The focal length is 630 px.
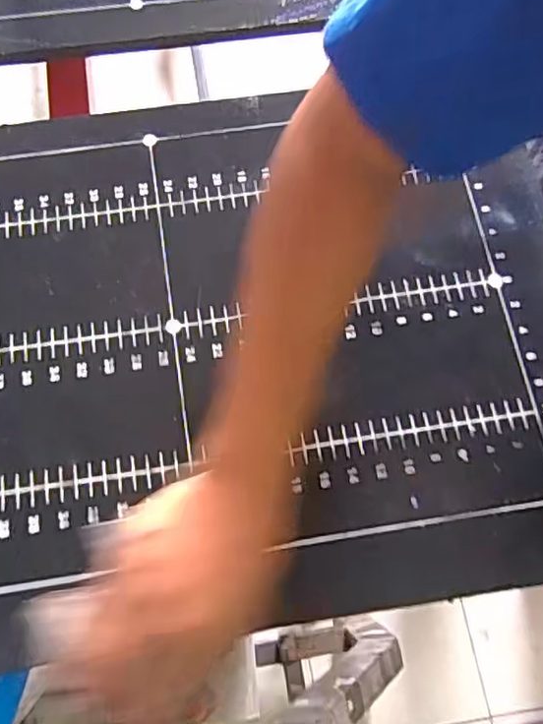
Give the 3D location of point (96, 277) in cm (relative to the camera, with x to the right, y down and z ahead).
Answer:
(-13.4, -6.5, 46.3)

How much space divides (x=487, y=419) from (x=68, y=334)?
312 mm

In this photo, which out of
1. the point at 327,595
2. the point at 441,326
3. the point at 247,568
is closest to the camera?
the point at 247,568

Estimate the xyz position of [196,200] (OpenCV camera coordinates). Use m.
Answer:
(-0.060, -0.131, 0.485)

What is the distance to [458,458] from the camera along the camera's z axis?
1.547ft

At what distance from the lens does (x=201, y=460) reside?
1.475 feet

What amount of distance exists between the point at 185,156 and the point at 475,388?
0.286m

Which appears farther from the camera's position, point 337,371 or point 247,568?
point 337,371

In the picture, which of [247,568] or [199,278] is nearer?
[247,568]

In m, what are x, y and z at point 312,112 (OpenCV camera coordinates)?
(0.025, -0.149, 0.356)

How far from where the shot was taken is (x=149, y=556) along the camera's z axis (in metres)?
0.396

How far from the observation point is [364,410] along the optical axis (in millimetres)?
470

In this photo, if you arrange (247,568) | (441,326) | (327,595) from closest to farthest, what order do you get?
(247,568), (327,595), (441,326)

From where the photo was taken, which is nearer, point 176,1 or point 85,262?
point 85,262

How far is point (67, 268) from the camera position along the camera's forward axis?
1.520 ft

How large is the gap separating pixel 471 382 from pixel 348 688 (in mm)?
593

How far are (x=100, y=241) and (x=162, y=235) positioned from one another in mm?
49

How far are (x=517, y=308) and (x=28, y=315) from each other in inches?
14.66

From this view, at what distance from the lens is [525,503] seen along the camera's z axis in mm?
474

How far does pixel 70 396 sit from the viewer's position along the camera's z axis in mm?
449

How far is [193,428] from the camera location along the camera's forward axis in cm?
45.4

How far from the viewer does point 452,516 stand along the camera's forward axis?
0.466m

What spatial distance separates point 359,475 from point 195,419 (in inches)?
4.77
